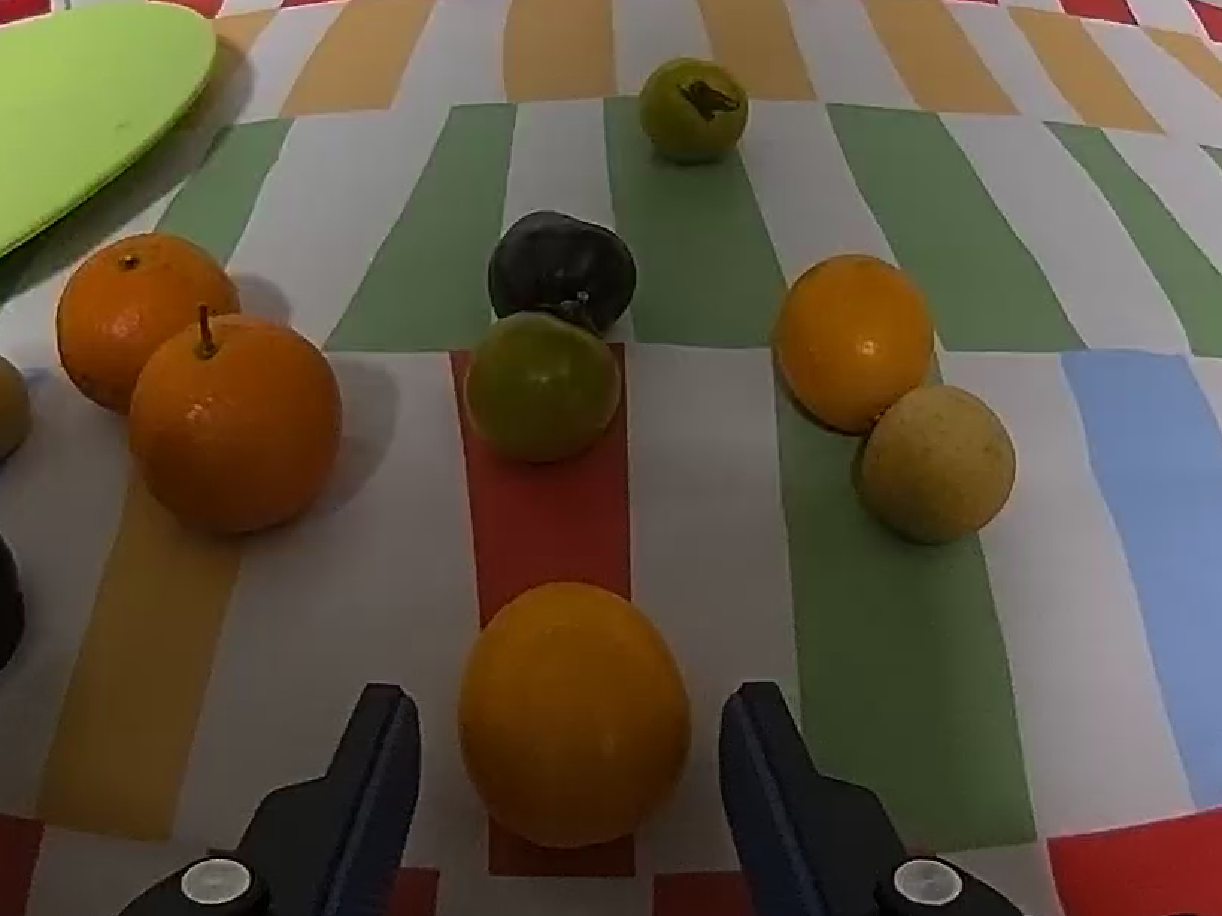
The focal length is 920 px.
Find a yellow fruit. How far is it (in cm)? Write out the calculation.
Position in the image: (575, 697)
Endpoints: (573, 582), (573, 846)
Size in pixels = 846 − 582 = 264 px
Actual size ≈ 3.6 cm
Depth = focal length × actual size / size in pixels = 920 × 3.6 / 264 = 12.5 cm
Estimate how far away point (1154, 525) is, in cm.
15.8
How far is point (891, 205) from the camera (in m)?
0.229
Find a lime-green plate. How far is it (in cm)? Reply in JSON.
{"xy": [3, 132], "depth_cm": 28.3}
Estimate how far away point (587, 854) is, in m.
0.126
